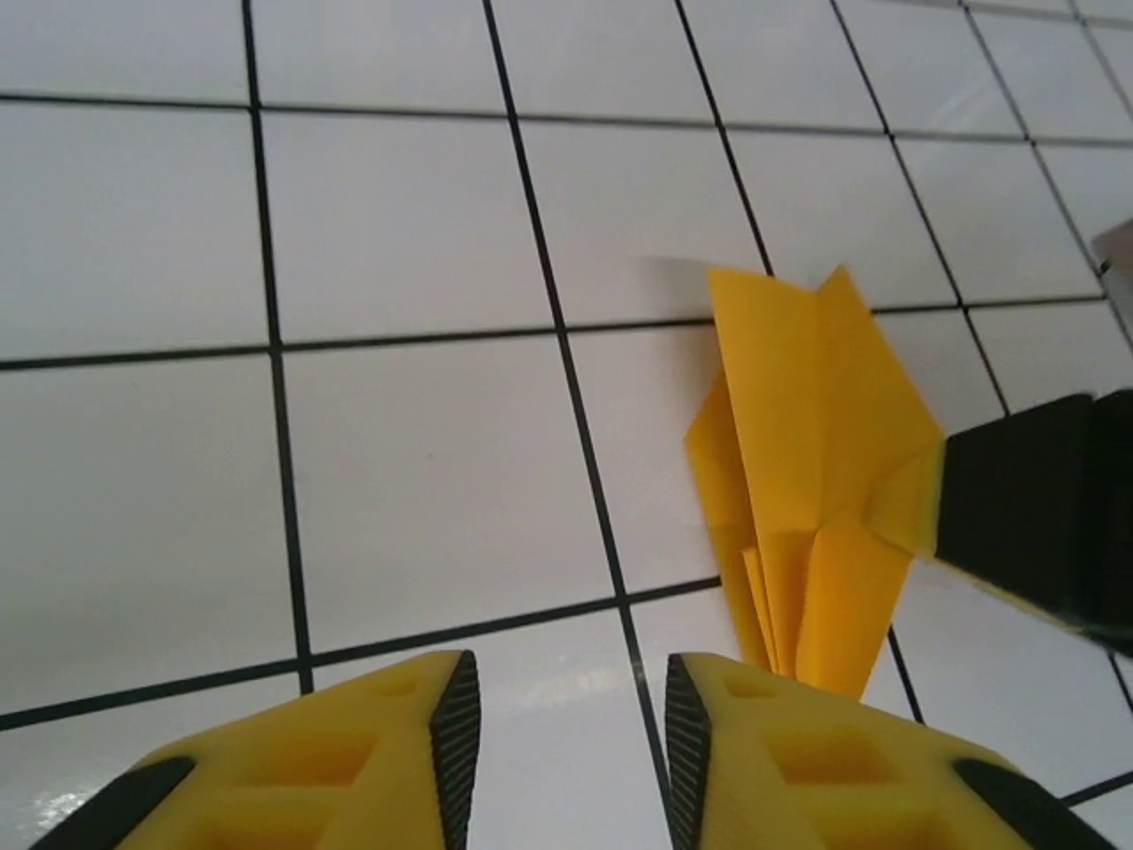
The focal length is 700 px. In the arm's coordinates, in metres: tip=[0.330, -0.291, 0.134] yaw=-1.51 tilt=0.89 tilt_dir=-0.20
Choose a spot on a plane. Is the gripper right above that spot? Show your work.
Plane: at (815, 479)
Spot straight below the gripper: (441, 700)
Offset right in the picture ≈ 0.131 m
Offset up in the picture ≈ 0.077 m
Picture right, in the arm's axes = (cos(yaw), sin(yaw)) = (cos(-1.51), sin(-1.51)) = (0.061, -0.998)
Picture up, in the arm's axes = (-sin(yaw), cos(yaw)) = (0.998, 0.061)
Move = offset right * picture right + offset up * picture up = 0.131 * (0.061, -0.998) + 0.077 * (0.998, 0.061) = (0.085, -0.126) m
Target = tip + move = (0.330, -0.291) + (0.085, -0.126) = (0.415, -0.417) m
Distance to move = sqrt(0.085^2 + (-0.126)^2) = 0.152 m
Lined up (within 0.02 m)? 0.152 >= 0.02, so no
